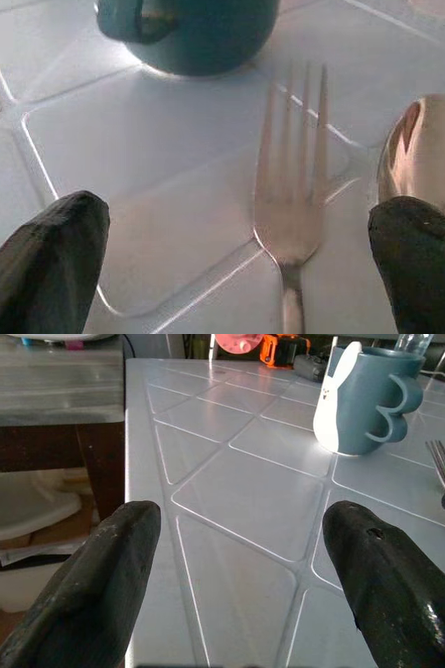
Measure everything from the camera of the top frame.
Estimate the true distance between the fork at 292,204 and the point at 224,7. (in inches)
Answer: 2.9 inches
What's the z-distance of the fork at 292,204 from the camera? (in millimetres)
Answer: 131 millimetres
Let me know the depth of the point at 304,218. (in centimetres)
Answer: 12.6 centimetres
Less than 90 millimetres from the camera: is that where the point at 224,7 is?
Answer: No
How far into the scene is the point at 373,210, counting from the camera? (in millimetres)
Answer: 99 millimetres
